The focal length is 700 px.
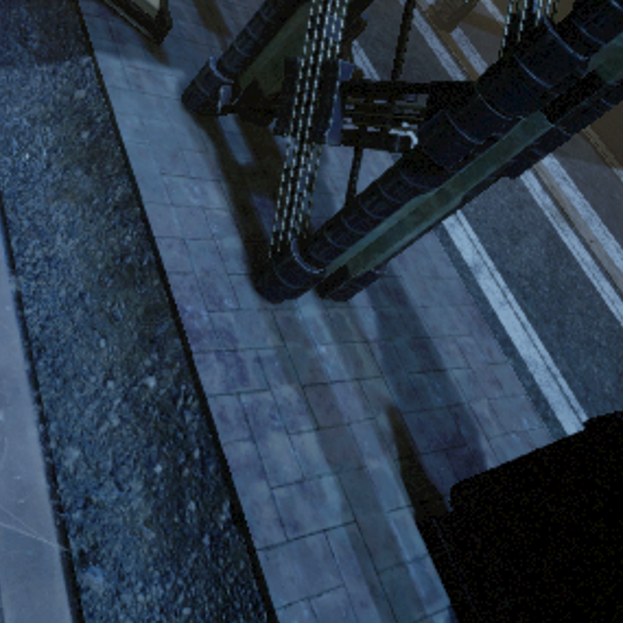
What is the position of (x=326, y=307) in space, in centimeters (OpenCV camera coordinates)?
(11, -11, 809)

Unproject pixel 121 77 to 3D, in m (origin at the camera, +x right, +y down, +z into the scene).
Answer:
(-2.24, -2.76, 7.70)

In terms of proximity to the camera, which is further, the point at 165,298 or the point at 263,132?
the point at 263,132

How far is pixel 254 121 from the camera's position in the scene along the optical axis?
887 cm

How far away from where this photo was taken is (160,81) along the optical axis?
8164 millimetres

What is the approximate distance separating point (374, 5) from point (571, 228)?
19.1ft

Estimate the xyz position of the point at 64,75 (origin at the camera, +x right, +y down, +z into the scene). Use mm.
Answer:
(-2951, -2824, 7692)

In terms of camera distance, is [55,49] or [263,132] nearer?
[55,49]

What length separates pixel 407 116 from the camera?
7330 mm

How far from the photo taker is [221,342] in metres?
6.76

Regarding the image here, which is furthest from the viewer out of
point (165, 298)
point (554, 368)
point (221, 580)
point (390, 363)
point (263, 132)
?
point (554, 368)

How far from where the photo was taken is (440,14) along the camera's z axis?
15703mm

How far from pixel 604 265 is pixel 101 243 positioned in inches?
396

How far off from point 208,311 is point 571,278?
788 centimetres

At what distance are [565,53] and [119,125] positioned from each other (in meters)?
4.42

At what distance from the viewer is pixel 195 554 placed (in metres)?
6.09

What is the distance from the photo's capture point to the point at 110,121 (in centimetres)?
737

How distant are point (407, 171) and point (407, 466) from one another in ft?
10.1

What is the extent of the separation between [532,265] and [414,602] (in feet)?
21.9

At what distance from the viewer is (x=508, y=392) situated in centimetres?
960

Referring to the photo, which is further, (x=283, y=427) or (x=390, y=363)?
(x=390, y=363)

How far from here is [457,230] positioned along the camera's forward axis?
1110cm

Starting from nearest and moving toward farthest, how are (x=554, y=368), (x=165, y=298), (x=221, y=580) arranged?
(x=221, y=580) → (x=165, y=298) → (x=554, y=368)
